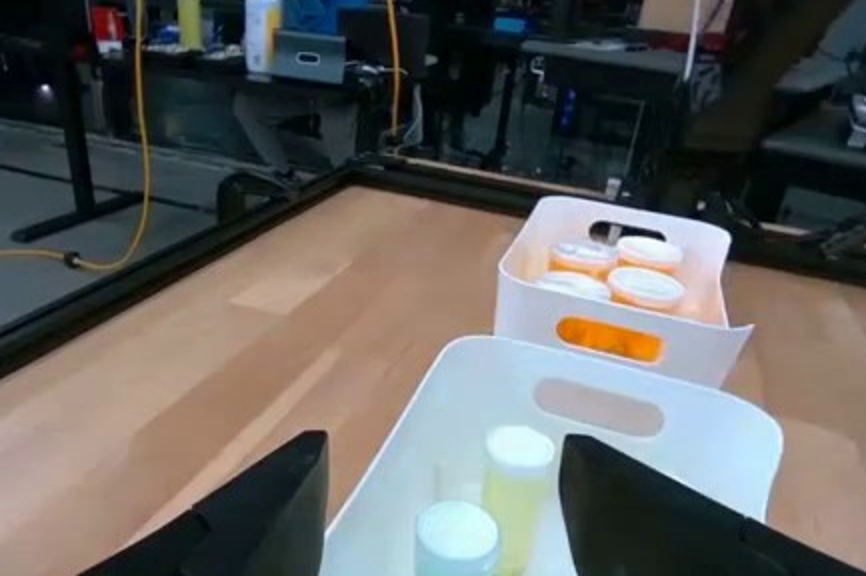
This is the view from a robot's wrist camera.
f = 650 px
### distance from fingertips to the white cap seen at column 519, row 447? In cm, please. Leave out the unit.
15.1

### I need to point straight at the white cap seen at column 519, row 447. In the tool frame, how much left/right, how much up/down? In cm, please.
right 4.0, then down 6.6

